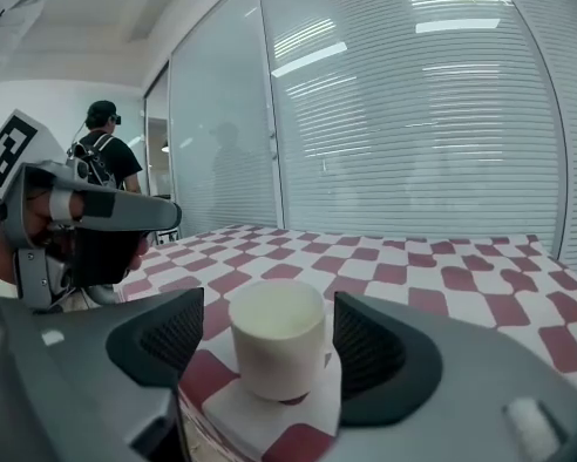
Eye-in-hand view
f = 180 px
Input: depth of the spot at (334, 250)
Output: 49.2 cm
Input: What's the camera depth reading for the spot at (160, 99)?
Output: 145.0 cm
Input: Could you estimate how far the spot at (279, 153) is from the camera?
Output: 69.6 cm
